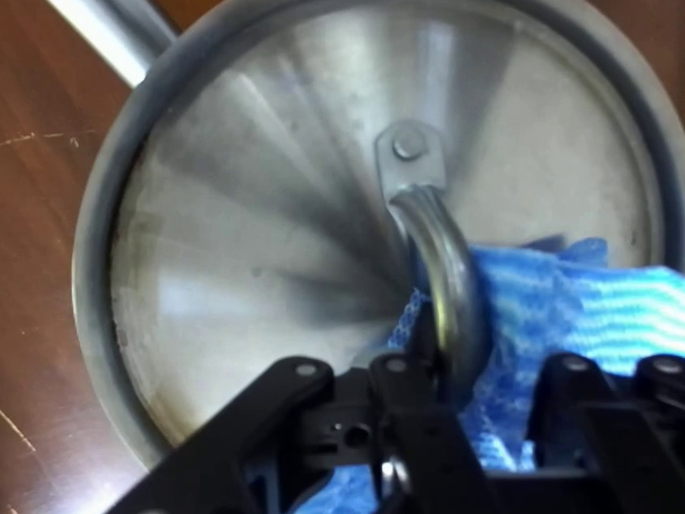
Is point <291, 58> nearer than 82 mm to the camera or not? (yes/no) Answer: no
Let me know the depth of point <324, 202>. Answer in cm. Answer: The depth is 16.7 cm.
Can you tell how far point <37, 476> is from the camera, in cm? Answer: I'd say 34.6 cm.
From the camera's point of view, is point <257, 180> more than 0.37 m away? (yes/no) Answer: no
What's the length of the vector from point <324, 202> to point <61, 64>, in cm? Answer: Approximately 15.9 cm.
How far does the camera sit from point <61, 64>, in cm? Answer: Maybe 25.5 cm.
